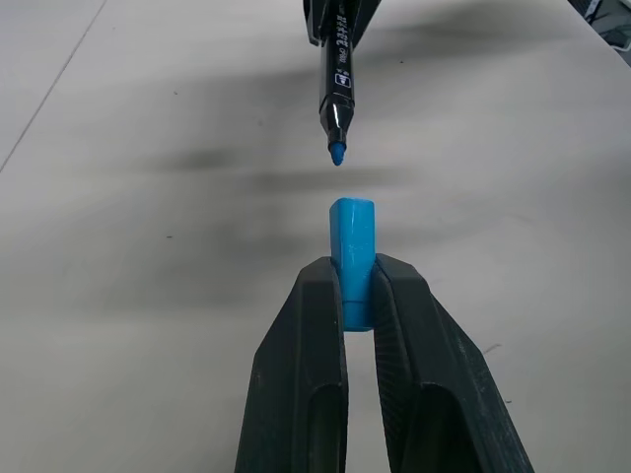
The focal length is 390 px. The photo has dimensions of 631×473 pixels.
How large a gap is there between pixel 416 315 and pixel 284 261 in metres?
0.104

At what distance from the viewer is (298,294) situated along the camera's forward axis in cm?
7.9

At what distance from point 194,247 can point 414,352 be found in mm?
134

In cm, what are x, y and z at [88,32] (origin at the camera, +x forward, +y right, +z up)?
(31.2, -18.5, 16.8)

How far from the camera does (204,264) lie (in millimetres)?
171

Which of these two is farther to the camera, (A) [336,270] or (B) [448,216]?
(B) [448,216]

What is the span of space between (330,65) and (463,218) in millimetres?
92

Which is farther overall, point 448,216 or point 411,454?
point 448,216

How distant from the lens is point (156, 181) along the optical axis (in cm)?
20.3

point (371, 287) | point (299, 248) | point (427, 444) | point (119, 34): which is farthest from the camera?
point (119, 34)

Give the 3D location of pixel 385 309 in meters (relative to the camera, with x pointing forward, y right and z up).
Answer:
(0.077, 0.014, -0.014)

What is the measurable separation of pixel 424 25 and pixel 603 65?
0.120 m

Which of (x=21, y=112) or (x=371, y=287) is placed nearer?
(x=371, y=287)

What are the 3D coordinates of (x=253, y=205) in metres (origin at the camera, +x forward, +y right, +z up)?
(0.189, -0.030, 0.016)

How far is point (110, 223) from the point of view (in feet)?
0.621

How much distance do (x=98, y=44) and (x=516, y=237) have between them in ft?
1.064

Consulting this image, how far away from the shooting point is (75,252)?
180 millimetres

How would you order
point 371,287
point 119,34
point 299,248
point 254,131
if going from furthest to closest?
1. point 119,34
2. point 254,131
3. point 299,248
4. point 371,287

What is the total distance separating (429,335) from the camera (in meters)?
0.067

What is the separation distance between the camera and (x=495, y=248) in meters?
0.170

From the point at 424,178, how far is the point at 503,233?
0.148 ft

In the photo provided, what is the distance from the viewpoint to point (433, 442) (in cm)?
6.3

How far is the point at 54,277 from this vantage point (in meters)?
0.173
